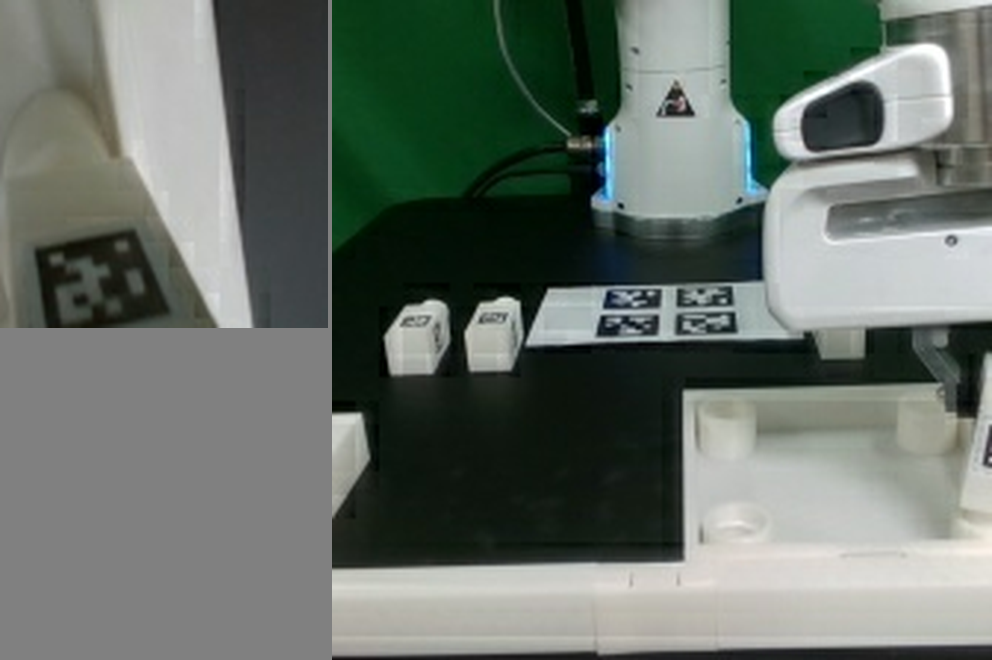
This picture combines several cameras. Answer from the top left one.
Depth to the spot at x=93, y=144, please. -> 13.1 cm
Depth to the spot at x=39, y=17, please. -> 13.8 cm
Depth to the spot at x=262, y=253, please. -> 17.8 cm
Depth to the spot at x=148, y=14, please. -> 11.9 cm
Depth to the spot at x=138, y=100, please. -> 12.3 cm
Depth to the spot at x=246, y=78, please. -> 16.3 cm
